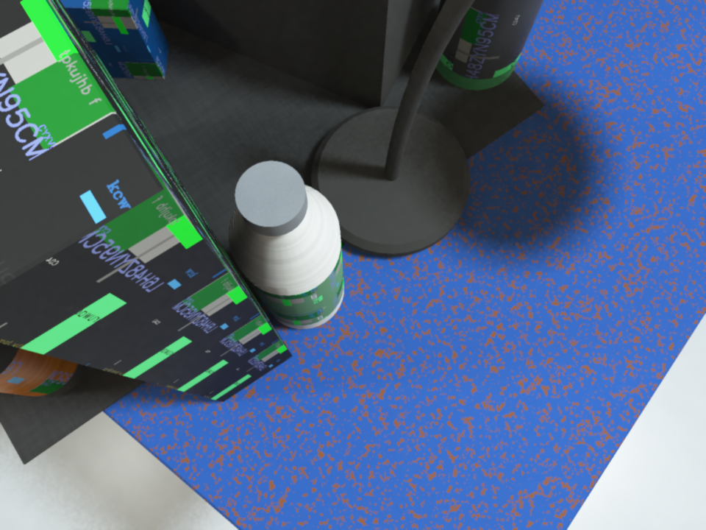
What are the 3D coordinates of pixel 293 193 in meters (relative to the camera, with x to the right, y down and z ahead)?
(-0.025, -0.030, 0.267)

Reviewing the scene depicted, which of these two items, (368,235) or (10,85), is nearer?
(10,85)

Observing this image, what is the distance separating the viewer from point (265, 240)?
28.5cm

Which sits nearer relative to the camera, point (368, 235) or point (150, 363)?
point (150, 363)

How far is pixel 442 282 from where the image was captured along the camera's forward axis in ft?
1.45

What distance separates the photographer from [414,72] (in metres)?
0.32

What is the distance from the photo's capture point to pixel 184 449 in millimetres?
414

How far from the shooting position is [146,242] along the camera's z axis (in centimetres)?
15.6

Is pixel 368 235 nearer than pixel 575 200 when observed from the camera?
Yes

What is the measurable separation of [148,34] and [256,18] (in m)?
0.08

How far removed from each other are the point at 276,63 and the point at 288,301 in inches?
8.63

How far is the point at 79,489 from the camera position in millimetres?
1175

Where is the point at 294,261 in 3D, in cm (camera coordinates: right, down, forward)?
(-2.8, -0.2, 29.8)

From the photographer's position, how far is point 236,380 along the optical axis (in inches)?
15.05

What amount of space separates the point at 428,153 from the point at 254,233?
0.20m

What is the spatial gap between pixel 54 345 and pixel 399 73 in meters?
0.37

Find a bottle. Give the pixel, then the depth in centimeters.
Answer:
[287, 245], 28.8 centimeters

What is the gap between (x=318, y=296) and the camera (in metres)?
0.35
